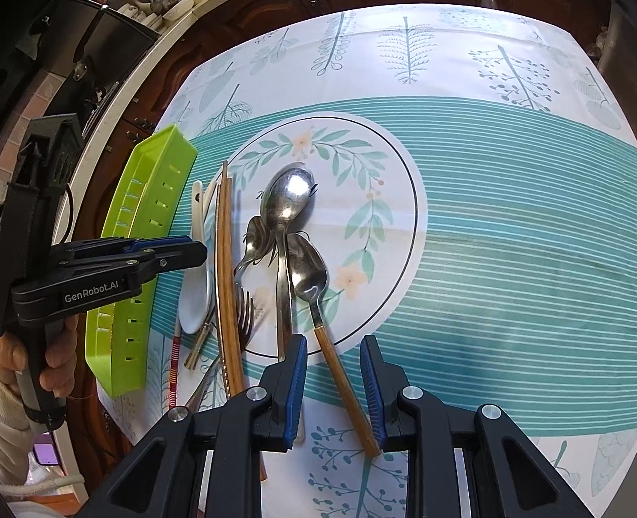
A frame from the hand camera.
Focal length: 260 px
[request] What is the depth value of the wooden-handled spoon seen at (309, 276) (mm)? Roughly is fine. Tell me briefly.
[reply] In this image, the depth of the wooden-handled spoon seen at (309, 276) is roughly 161 mm.
[request] How far off is point (375, 279) from whoever took this picture (mm)? Roughly is fine. Tell me briefly.
[reply] Looking through the camera, point (375, 279) is about 152 mm away.
[request] State how much farther from the camera point (337, 93) is than point (538, 294). Use mm. Roughly is fine. Tell me briefly.
[reply] Subtracting the depth of point (538, 294) from that of point (337, 93) gives 95 mm.
